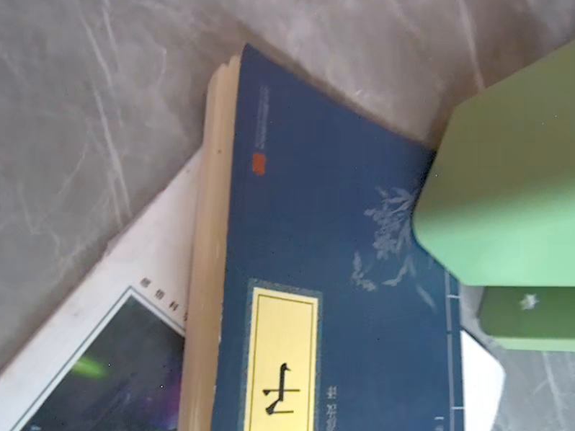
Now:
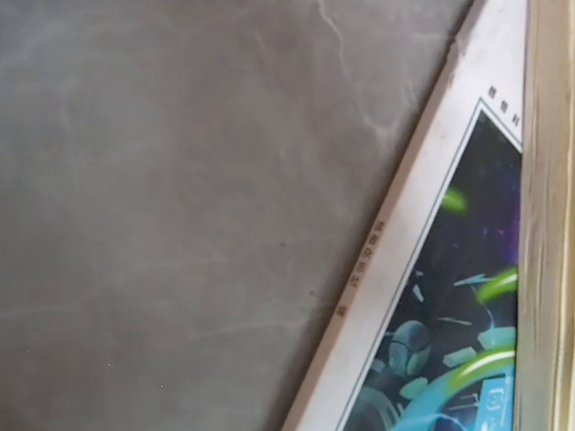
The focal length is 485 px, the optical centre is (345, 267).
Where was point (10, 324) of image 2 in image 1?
out of view
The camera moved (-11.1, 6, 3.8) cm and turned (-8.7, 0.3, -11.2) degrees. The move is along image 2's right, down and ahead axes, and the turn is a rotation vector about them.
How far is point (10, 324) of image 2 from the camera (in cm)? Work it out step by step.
Same point in image 1: out of view, so can't triangulate
Depth ~ 8.6 cm
